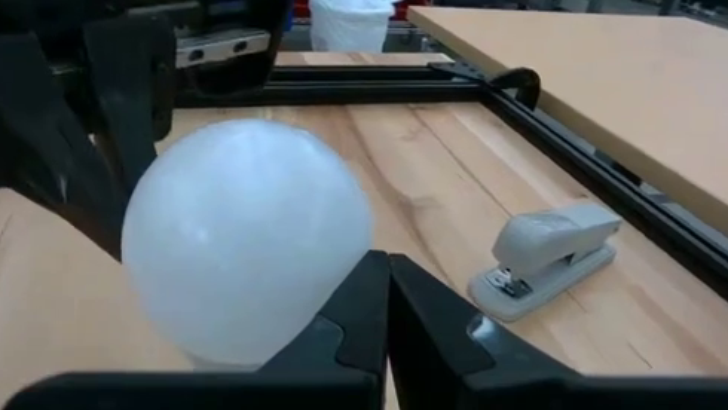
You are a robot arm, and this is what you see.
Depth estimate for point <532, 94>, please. ~58.0cm
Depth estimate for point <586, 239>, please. ~31.3cm
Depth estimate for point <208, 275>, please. ~10.4cm
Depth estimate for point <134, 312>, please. ~25.6cm
